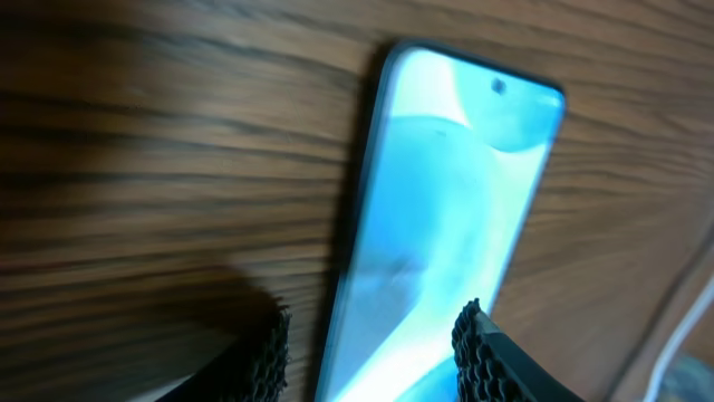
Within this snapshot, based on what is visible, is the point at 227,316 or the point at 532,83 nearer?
the point at 227,316

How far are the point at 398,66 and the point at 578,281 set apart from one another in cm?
17.8

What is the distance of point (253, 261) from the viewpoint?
7.7 centimetres

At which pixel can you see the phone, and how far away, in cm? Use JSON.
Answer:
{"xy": [446, 212], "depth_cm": 10.2}

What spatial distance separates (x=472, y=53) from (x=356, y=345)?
0.274ft

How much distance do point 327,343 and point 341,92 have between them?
0.221 feet

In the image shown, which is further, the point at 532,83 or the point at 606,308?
the point at 606,308

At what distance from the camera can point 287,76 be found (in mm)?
66

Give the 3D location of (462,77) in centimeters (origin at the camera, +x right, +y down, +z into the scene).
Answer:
(2.5, -2.9, 8.5)

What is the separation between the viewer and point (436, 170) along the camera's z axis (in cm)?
9.3

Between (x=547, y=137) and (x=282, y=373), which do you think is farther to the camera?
(x=547, y=137)

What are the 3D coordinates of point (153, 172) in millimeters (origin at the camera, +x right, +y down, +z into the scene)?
(-34, -5, 60)

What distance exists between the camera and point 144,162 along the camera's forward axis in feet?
0.192

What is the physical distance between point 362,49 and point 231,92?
0.027 metres

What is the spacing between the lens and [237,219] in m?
0.071

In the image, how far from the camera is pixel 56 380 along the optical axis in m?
0.064

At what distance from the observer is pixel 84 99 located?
5.1 cm

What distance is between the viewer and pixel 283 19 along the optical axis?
0.062 m
